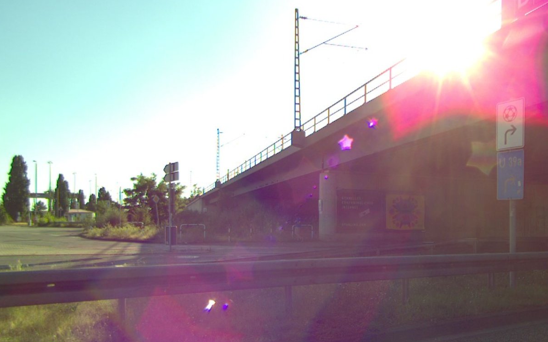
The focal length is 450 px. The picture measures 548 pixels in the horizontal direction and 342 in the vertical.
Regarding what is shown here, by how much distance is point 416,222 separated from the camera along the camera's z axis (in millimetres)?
32936

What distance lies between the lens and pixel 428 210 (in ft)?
110

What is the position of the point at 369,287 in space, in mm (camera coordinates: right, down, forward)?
(1590, 1867, 7318)

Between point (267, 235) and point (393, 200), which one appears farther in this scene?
point (393, 200)

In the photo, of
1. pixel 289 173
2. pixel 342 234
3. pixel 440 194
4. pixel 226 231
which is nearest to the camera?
pixel 226 231

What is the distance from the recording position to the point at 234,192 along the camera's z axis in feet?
237

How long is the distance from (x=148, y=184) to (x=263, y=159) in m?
19.4

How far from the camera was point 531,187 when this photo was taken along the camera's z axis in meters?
38.2

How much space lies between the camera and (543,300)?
6828mm

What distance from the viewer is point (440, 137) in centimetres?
2046

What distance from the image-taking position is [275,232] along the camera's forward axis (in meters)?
30.3

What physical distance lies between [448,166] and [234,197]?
43149 millimetres

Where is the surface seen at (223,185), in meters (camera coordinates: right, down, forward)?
(-7.88, 2.21, 71.74)

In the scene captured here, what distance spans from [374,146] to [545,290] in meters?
17.8

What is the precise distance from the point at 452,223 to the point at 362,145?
43.1ft

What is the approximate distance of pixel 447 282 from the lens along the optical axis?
8.26m

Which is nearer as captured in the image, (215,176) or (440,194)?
(440,194)

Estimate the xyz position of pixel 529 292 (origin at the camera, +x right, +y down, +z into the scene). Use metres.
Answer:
(4.19, 1.91, 7.08)

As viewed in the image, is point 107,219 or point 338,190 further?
point 107,219

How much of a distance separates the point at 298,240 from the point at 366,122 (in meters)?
7.86

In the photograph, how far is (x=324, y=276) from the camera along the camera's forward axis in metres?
5.43

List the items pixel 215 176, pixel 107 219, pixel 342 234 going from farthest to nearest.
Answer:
pixel 215 176 > pixel 107 219 > pixel 342 234

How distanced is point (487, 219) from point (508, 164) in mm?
6390
